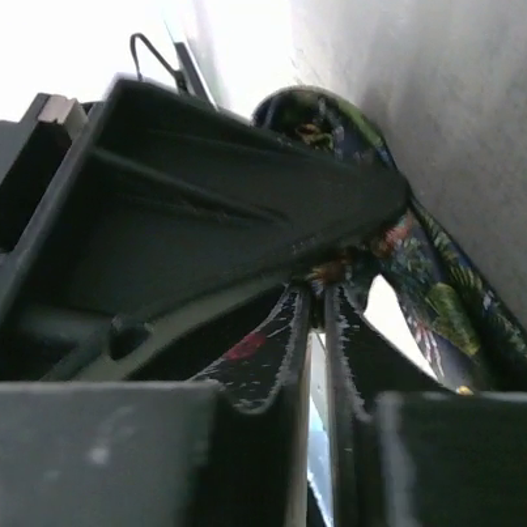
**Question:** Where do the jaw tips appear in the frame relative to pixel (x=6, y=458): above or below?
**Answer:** above

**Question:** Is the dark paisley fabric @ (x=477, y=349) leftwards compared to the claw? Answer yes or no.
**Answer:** no

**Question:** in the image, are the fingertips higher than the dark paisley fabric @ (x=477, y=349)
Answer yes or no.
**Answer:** yes

